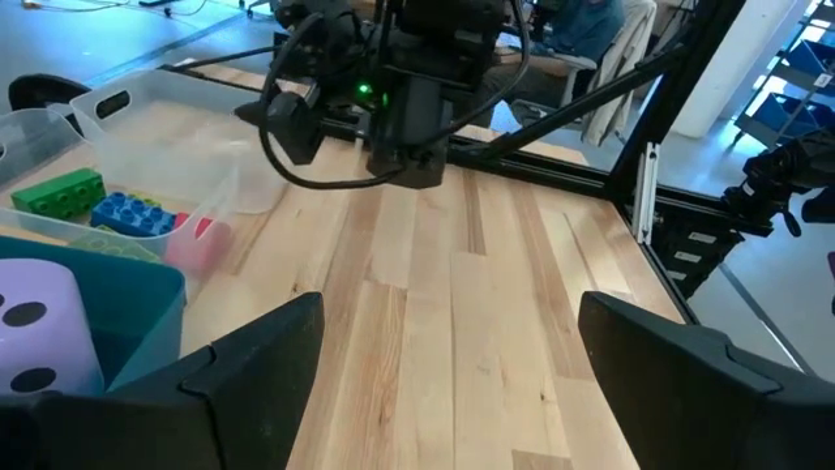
Lining my fingers up with the blue brick at (135, 219) takes a sideways move of 10.1 inches to the left.
Compared with the jaws, the green brick at (61, 197) is off to the left.
The forward offset of the blue brick at (135, 219) from the gripper's fingertips along the gripper's pointing direction is 9.7 inches.
Depth-wise, along the approach, the green brick at (61, 197) lies in front of the fingers by 10.3 inches.
